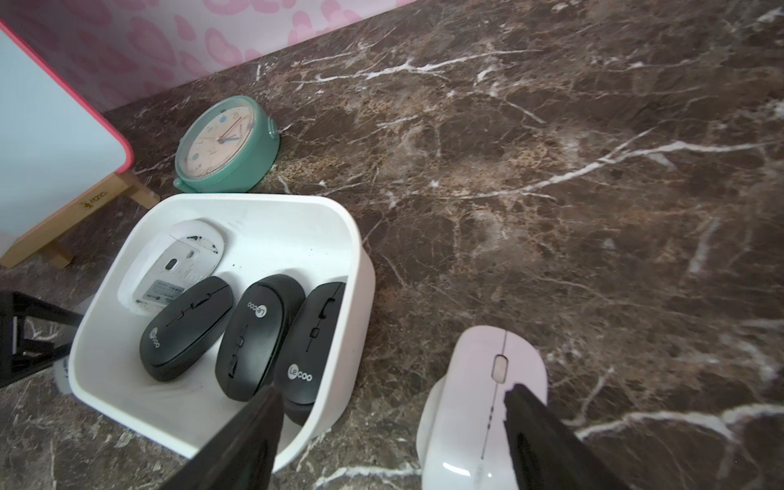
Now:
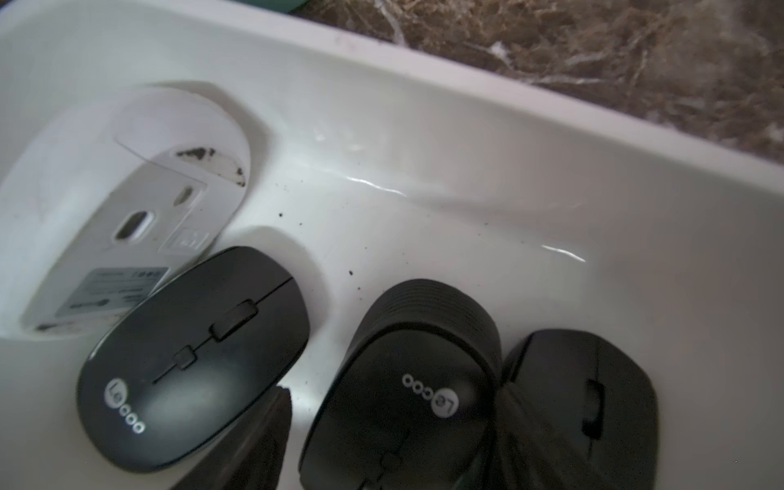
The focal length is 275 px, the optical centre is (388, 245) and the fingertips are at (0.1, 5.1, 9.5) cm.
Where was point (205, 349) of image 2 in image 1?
[187, 311]
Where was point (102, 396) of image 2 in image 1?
[148, 335]
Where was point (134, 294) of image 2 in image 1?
[169, 298]
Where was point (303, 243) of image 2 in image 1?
[239, 275]
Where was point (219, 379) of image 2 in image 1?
[190, 323]
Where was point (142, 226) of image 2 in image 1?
[174, 265]
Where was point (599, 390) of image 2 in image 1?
[332, 301]
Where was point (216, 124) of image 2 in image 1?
[205, 229]
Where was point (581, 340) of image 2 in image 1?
[333, 285]
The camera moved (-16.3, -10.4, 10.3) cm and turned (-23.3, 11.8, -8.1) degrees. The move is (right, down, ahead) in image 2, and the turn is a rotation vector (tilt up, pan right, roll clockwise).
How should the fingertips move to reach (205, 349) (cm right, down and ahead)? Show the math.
In image 1: (187, 311)
Lens distortion: small
With the camera's turn undone = (187, 311) rotated by (23.3, -11.8, 8.1) degrees = (80, 159)
Parallax in y = 159 − 349 = -190 px
Pixels from centre = 159 − 245 = -86 px
Depth = (focal length × move down − pixels from centre × move ahead) / parallax = (275 × (-10.4) − (-86) × 10.3) / (-190) = (-2860 − (-885.8)) / (-190) = -1974.2 / (-190) = 10.4 cm
Right of the camera ≈ -7.0 cm
Down from the camera ≈ 3.7 cm
From the fingertips = (right, down, depth) − fingertips = (-7.0, 3.7, 10.4) − (0.1, 5.1, 9.5) = (-7.1, -1.4, 0.9) cm
Between the fingers? no
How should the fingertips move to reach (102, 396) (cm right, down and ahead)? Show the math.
In image 1: (148, 335)
Lens distortion: small
With the camera's turn undone = (148, 335) rotated by (23.3, -11.8, 8.1) degrees = (30, 181)
Parallax in y = 181 − 396 = -215 px
Pixels from centre = 181 − 245 = -64 px
Depth = (focal length × move down − pixels from centre × move ahead) / parallax = (275 × (-10.4) − (-64) × 10.3) / (-215) = (-2860 − (-659.2)) / (-215) = -2200.8 / (-215) = 10.2 cm
Right of the camera ≈ -10.7 cm
Down from the camera ≈ 5.2 cm
From the fingertips = (right, down, depth) − fingertips = (-10.7, 5.2, 10.2) − (0.1, 5.1, 9.5) = (-10.8, 0.1, 0.7) cm
Between the fingers? no
